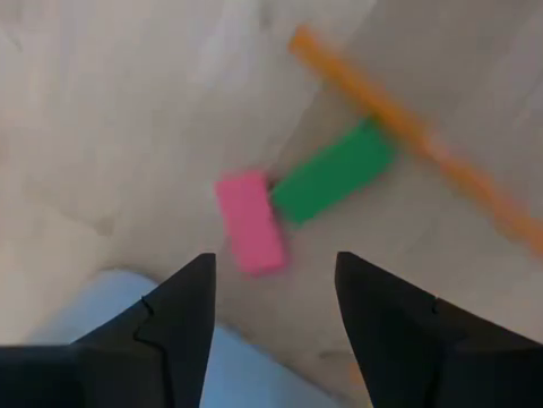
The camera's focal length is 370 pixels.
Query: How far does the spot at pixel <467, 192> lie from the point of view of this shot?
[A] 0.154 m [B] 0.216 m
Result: [A] 0.154 m
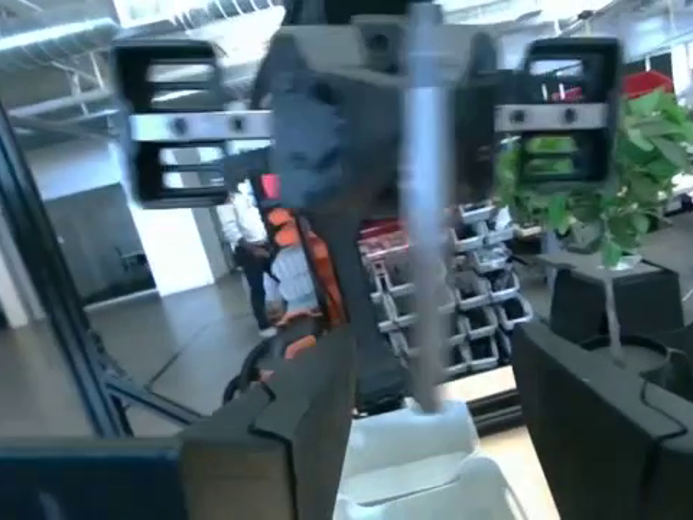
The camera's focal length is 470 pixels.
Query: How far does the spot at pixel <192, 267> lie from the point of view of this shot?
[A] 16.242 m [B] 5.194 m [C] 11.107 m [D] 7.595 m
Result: [B] 5.194 m
